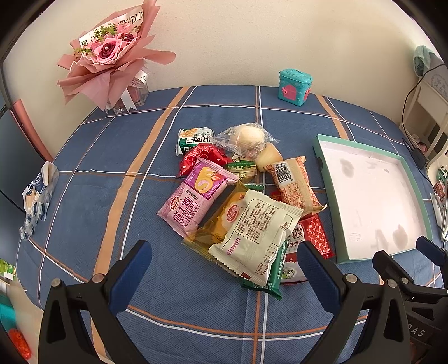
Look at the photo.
- what is distance of the surface at (229, 132) to the camera
- roughly 0.250 metres
- what is distance of the white packet located at (253, 235) to the camera
- roughly 0.156 metres
- what is distance of the green packet located at (275, 268) to the camera
- roughly 0.152 metres
- what is distance of the surface at (113, 90) to the camera
- roughly 0.309 metres
